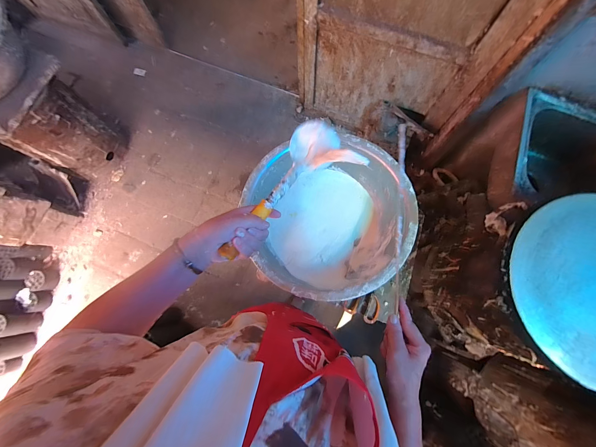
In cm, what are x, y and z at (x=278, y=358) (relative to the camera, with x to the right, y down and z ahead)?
(-2.1, 14.6, 27.9)

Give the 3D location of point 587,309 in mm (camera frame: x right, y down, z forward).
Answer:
(549, 162, 486)

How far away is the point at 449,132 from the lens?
1131 mm

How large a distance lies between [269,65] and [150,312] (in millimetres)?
1803

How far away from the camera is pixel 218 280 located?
1326 millimetres

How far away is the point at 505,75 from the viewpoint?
806 mm

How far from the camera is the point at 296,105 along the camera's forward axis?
5.046 feet

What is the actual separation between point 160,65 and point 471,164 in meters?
2.004

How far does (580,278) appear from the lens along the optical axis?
498 millimetres

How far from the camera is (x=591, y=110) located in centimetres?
81.0

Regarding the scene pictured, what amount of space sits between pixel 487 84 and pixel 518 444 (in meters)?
1.159

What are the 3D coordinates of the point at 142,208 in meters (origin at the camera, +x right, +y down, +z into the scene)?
(-0.889, -0.085, 1.461)

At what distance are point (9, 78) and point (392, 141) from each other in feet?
5.514

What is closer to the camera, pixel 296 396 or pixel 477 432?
pixel 296 396

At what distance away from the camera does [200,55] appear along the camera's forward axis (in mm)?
1771

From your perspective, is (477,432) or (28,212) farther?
(28,212)

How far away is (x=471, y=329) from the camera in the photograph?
71.6cm

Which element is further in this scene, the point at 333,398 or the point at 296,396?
the point at 333,398

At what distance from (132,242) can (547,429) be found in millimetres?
1816

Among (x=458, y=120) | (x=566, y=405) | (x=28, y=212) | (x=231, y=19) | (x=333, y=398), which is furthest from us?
(x=231, y=19)

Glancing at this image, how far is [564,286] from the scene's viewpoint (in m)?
0.498

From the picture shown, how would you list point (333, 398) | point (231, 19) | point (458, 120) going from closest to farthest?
point (333, 398) → point (458, 120) → point (231, 19)

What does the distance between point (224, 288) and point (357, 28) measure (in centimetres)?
129.7
